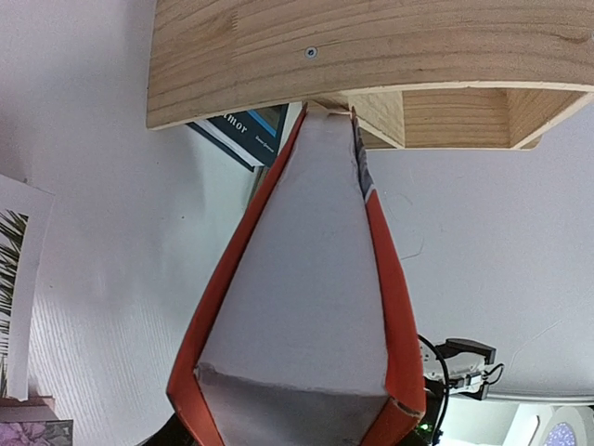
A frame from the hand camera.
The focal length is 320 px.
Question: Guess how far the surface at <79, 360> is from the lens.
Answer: roughly 0.254 m

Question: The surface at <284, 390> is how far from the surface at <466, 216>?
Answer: roughly 0.843 m

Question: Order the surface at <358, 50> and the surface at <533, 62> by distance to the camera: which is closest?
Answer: the surface at <533, 62>

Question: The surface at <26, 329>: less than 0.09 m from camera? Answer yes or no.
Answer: no

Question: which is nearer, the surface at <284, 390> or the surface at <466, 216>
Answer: the surface at <284, 390>

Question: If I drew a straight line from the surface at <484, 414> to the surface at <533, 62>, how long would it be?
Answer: roughly 1.067 m

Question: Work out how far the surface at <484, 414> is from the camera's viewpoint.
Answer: roughly 0.750 m

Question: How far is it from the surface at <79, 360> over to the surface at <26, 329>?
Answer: roughly 0.093 m

